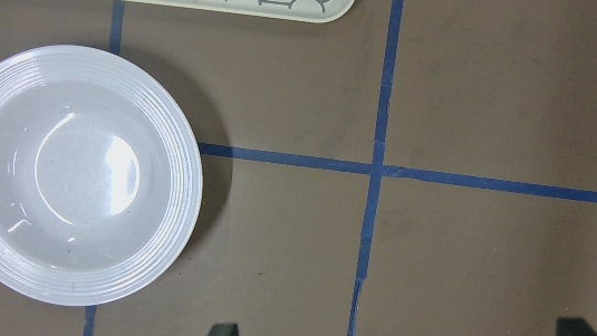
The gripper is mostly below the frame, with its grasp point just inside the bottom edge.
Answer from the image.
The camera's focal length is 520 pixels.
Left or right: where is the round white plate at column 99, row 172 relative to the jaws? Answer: left
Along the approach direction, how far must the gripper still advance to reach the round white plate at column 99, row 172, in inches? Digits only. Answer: 12.0
